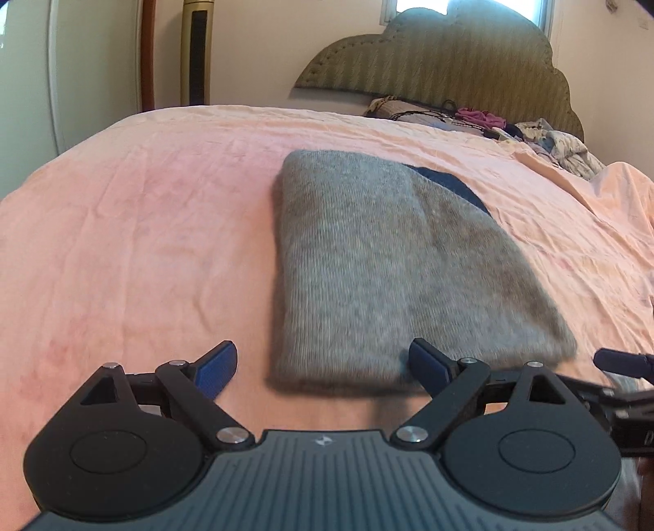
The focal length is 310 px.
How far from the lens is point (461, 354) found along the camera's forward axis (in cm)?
14.1

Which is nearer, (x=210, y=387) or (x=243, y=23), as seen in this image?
(x=210, y=387)

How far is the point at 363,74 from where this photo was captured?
4.065 feet

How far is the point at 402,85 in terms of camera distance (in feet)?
4.209

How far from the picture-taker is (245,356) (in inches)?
6.00

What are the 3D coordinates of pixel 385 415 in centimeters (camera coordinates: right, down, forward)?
(3.1, 7.0, 13.5)

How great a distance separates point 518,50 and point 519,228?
1.680 m

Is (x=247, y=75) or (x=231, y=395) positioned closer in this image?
(x=231, y=395)

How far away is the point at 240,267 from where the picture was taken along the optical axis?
20.4 cm

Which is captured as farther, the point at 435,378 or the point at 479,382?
the point at 435,378

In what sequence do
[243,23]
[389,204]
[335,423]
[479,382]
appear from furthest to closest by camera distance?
1. [243,23]
2. [389,204]
3. [335,423]
4. [479,382]

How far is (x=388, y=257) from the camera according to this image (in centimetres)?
18.9

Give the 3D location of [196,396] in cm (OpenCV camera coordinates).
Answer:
(-3.5, 3.5, 7.6)

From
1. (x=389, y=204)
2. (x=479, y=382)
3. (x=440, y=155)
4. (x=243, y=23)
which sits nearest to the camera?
(x=479, y=382)

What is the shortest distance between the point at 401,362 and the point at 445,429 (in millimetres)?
75

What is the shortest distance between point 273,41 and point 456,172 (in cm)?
122.0

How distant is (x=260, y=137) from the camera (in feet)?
1.475

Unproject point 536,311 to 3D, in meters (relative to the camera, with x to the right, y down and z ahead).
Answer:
(0.140, 0.026, 0.163)

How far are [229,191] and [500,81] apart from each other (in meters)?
1.756

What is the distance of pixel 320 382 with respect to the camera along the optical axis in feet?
0.444

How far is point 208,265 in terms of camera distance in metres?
0.202

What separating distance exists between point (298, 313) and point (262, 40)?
1474mm

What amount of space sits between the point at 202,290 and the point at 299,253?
67 millimetres
